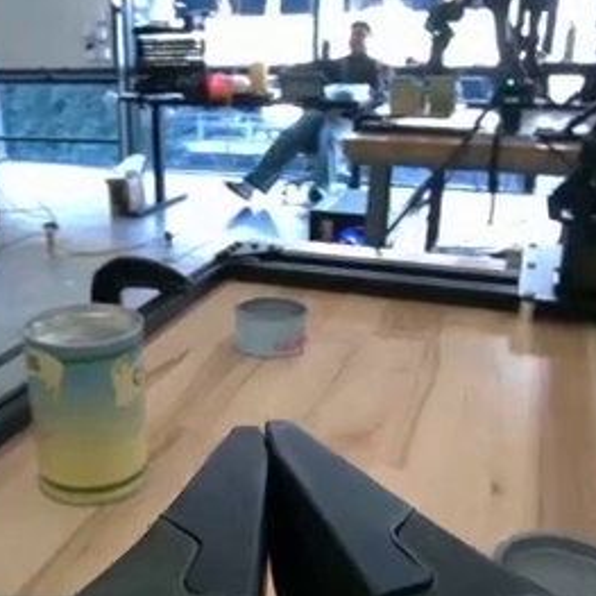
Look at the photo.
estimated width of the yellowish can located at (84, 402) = 6 cm
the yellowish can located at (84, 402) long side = 11 cm
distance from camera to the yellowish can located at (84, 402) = 40 cm
